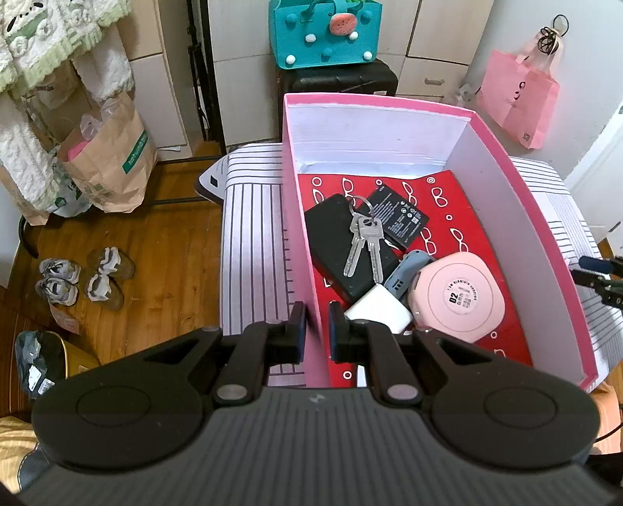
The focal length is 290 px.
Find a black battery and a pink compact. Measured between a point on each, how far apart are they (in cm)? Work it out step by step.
Black battery: pixel (401, 218), depth ≈ 28.7 cm
Pink compact: pixel (455, 296), depth ≈ 20.5 cm
Gap in the image plane ≈ 6.9 cm
Depth gap = 28.7 - 20.5 = 8.2 cm
Distance = √(gap in the image plane² + depth gap²) = √(6.9² + 8.2²) = 10.7 cm
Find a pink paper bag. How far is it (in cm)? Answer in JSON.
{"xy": [518, 93], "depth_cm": 72.6}
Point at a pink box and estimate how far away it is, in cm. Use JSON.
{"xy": [331, 132], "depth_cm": 27.5}
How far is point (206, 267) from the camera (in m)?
0.978
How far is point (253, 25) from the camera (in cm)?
68.9
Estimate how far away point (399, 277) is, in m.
0.248
